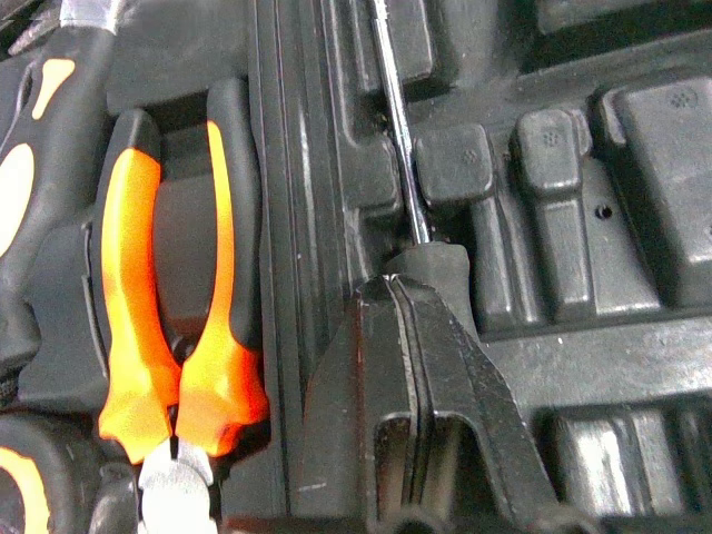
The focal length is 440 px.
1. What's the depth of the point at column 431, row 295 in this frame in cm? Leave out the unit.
8.6
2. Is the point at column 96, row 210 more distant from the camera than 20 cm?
no
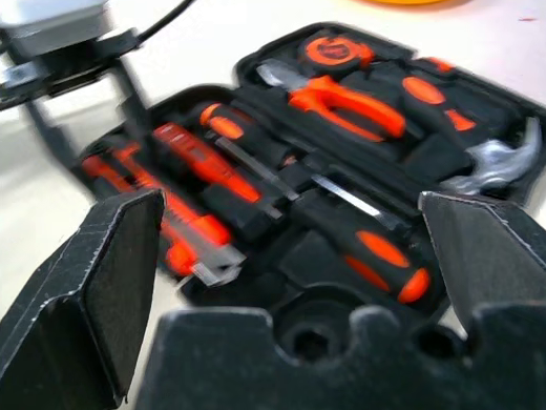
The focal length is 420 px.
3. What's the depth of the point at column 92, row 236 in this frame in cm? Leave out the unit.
6.7
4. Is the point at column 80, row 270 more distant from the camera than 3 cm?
yes
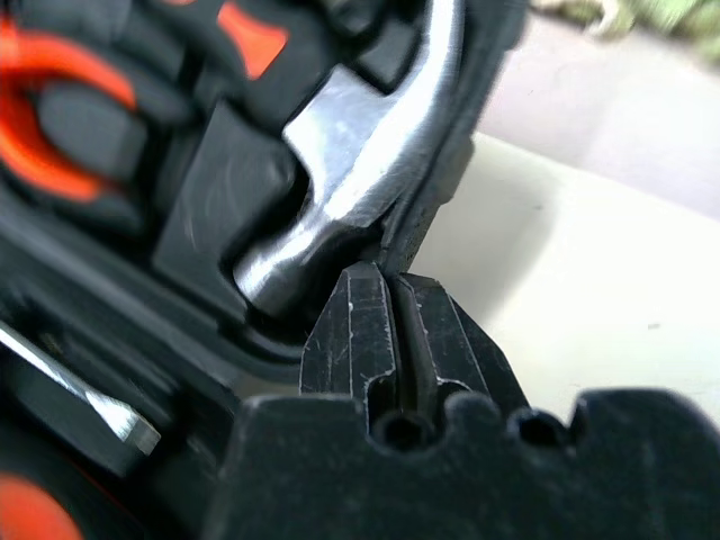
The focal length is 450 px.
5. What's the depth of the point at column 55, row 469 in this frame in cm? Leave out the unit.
12.2
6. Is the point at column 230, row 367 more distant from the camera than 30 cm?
no
